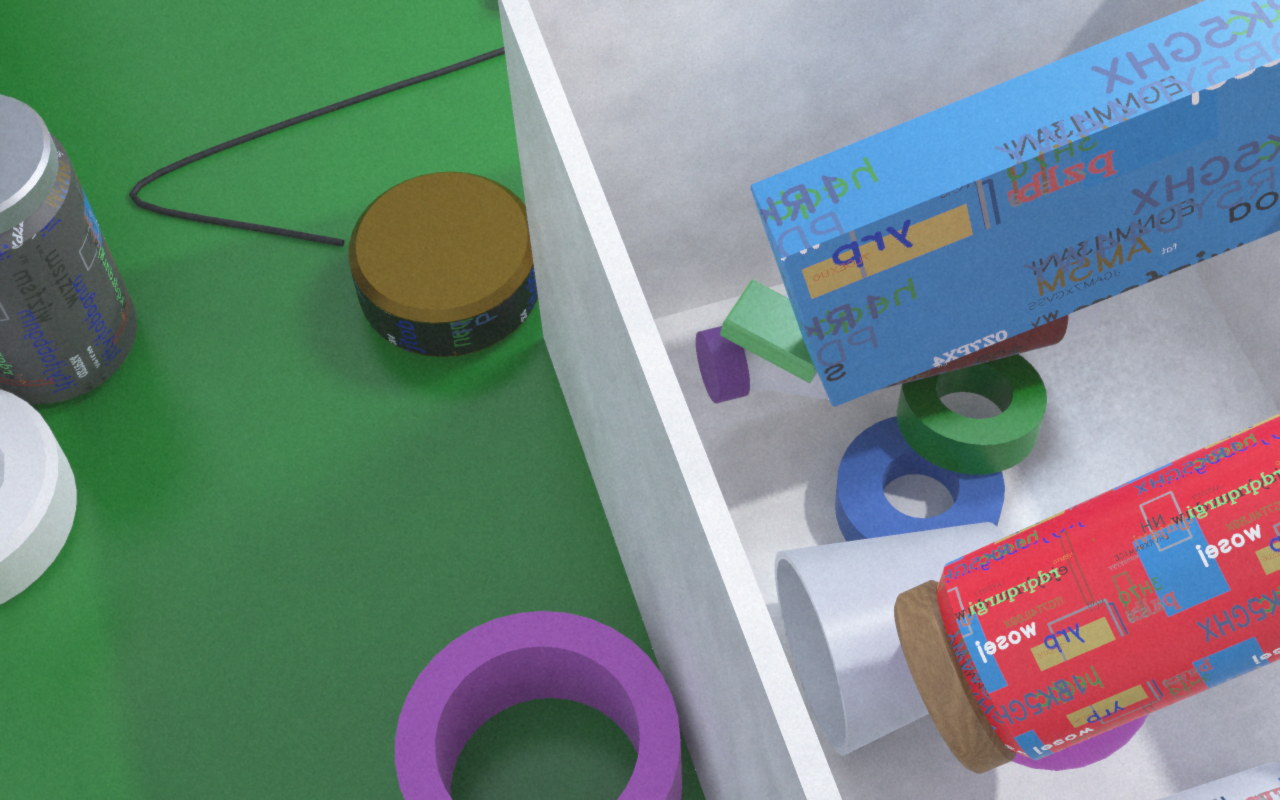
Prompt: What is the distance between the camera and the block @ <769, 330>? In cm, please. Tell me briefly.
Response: The range from the camera to the block @ <769, 330> is 73.2 centimeters.

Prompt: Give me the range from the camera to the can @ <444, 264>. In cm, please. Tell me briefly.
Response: Looking through the camera, the can @ <444, 264> is about 83.8 centimeters away.

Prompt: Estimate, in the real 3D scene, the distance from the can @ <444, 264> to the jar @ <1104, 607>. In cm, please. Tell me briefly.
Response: A string stretched from the can @ <444, 264> to the jar @ <1104, 607> would measure 37.6 centimeters.

